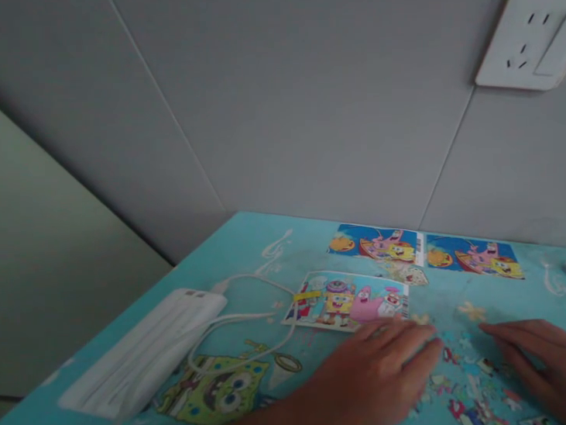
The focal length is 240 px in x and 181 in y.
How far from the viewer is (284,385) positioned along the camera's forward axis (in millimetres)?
234

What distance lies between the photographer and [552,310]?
0.22m

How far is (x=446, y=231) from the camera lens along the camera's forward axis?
379mm

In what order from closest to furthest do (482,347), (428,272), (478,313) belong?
(482,347) < (478,313) < (428,272)

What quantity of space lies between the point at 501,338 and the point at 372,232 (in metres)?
0.28

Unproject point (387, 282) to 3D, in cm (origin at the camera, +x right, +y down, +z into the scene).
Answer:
(14.5, 13.2, 30.5)

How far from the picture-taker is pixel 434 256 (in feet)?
1.11

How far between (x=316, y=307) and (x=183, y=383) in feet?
0.52

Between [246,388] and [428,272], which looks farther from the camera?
[428,272]

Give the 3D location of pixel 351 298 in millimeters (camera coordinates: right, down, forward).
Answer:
(86, 149, 292)

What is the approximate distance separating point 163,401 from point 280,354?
11.2cm

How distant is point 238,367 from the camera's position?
0.26m

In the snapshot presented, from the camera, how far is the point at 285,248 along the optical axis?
1.394 ft

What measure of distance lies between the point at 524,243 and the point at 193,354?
54.0 centimetres

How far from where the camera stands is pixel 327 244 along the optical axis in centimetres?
41.8

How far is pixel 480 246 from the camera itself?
341 millimetres

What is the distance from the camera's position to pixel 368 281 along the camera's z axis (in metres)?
0.31

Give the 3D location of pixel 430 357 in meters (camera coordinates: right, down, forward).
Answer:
(0.127, 0.174, 0.171)

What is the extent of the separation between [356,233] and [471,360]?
0.29m

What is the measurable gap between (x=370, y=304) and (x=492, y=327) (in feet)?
0.46

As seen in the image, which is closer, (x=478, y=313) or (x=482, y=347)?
(x=482, y=347)

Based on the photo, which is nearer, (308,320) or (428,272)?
(308,320)

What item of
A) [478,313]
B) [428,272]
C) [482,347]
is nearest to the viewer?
[482,347]
